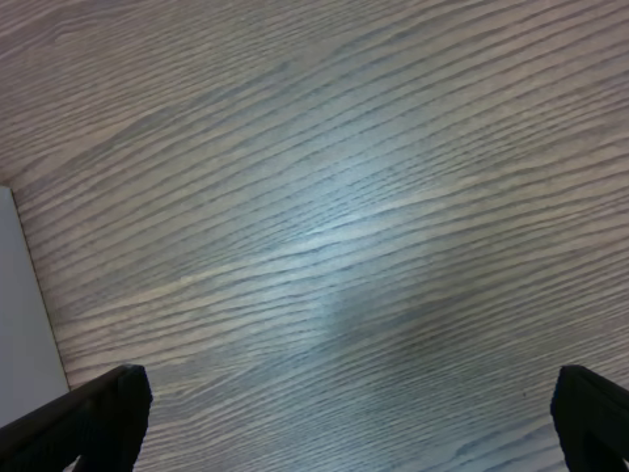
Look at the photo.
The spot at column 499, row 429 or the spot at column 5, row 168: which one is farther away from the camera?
The spot at column 5, row 168

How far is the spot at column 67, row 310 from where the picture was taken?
0.315 metres

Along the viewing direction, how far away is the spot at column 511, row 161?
0.276 metres

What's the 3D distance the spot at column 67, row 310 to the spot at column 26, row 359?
0.041 metres

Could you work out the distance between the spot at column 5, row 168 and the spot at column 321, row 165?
0.235 metres

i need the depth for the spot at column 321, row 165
0.294 metres

